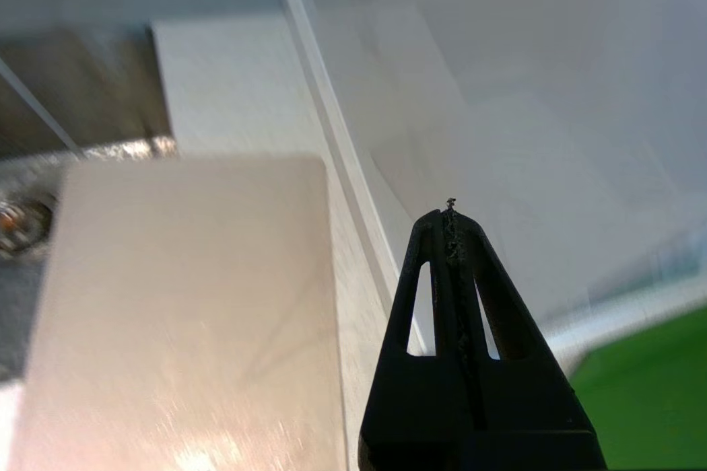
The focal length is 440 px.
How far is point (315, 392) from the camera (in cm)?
39.2
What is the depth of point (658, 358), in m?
0.46
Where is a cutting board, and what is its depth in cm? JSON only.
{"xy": [182, 312], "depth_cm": 40.1}
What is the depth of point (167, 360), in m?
0.38
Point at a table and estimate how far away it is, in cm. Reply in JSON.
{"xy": [359, 279], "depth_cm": 44.4}
